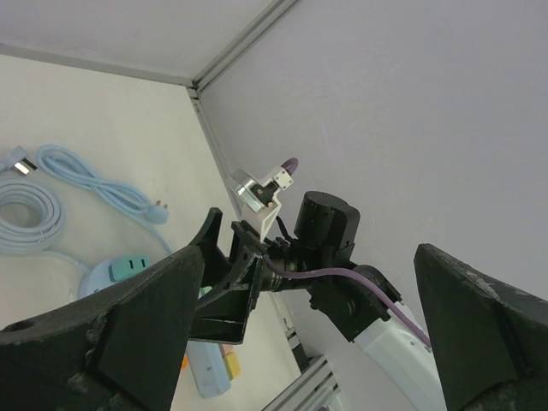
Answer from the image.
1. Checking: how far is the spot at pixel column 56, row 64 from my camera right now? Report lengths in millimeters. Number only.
674
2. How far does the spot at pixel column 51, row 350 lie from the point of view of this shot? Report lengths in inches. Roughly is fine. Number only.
3
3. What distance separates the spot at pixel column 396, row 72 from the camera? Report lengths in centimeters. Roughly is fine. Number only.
66
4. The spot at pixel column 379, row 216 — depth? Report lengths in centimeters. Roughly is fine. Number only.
72
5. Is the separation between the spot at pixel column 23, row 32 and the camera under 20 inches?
no
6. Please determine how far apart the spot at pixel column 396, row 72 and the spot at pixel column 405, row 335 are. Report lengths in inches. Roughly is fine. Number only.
19
